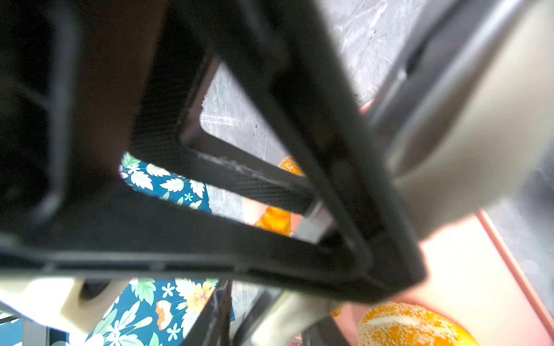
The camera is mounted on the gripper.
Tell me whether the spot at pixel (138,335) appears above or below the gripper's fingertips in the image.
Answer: Below.
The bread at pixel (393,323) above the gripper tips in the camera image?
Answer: No.
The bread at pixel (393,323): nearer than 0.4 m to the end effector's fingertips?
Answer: Yes.
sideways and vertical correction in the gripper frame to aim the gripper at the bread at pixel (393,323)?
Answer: 0.132 m to the right, 0.127 m down.
